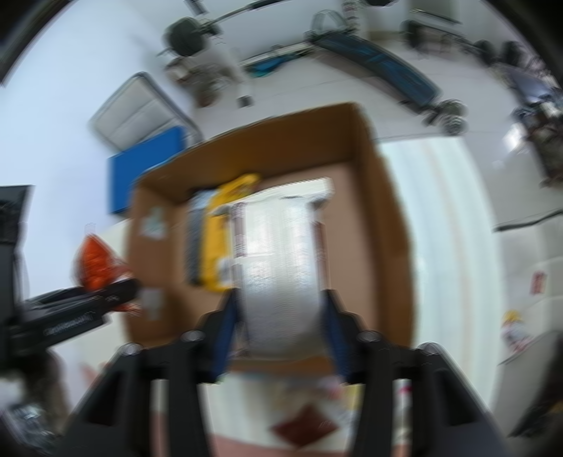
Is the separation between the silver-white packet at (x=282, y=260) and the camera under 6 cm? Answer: no
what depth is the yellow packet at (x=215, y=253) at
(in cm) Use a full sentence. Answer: In camera coordinates, the yellow packet at (x=215, y=253) has a depth of 26.4 cm.
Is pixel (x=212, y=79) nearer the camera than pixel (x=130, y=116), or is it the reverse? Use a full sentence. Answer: For pixel (x=212, y=79) versus pixel (x=130, y=116), closer to the camera is pixel (x=130, y=116).
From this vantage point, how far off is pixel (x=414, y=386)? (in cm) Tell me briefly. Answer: The camera sees pixel (x=414, y=386) at a depth of 5.5 cm.
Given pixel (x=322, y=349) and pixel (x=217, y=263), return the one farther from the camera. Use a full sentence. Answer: As for pixel (x=322, y=349) and pixel (x=217, y=263), the farther away is pixel (x=217, y=263).
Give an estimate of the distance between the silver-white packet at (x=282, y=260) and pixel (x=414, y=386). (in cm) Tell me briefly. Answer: The silver-white packet at (x=282, y=260) and pixel (x=414, y=386) are 8.8 cm apart.
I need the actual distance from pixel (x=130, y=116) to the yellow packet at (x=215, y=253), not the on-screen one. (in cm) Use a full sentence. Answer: The distance from pixel (x=130, y=116) to the yellow packet at (x=215, y=253) is 86.6 cm.
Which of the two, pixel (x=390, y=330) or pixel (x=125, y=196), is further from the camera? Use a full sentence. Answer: In terms of distance to the camera, between pixel (x=390, y=330) and pixel (x=125, y=196) the larger belongs to pixel (x=125, y=196).
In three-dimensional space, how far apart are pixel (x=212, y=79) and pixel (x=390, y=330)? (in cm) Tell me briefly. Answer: Pixel (x=212, y=79) and pixel (x=390, y=330) are 198.4 cm apart.
